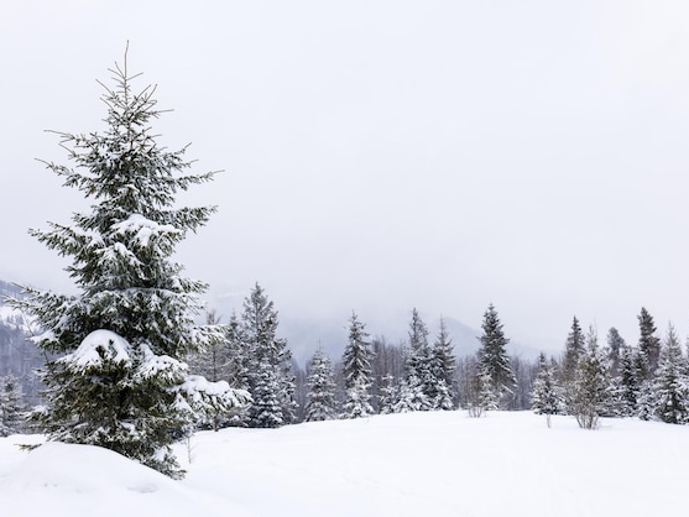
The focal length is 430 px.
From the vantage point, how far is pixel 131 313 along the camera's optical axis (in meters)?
7.80

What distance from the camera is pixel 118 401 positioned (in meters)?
7.43

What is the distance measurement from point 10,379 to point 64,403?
4178cm

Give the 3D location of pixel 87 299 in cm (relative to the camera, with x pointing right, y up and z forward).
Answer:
(-450, -73, 747)

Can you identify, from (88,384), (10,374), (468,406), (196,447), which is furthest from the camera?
(10,374)

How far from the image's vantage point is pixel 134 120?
8190 millimetres

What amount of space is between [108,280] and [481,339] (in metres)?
47.5

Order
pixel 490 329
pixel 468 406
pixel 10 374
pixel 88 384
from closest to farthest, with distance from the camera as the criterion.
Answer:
1. pixel 88 384
2. pixel 468 406
3. pixel 10 374
4. pixel 490 329

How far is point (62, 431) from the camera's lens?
7.46 m

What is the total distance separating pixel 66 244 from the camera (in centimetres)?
709

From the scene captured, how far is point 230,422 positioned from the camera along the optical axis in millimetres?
35241

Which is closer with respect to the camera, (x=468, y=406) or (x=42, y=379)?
(x=42, y=379)

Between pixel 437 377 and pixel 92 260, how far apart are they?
44.3 meters

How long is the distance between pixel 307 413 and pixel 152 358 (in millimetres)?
38731

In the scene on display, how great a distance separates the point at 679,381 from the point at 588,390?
13.0 meters

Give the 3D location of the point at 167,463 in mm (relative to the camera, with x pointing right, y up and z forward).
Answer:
(-3240, -3752, 7827)

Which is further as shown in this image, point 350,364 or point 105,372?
point 350,364

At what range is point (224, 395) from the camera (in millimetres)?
7636

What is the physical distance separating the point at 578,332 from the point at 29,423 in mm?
65069

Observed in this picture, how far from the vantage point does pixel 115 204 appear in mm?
7977

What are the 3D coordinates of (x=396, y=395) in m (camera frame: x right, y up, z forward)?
(6.53, -17.19, 53.92)

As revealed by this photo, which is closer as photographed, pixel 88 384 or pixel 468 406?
pixel 88 384

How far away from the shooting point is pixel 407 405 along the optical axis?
44.4 m
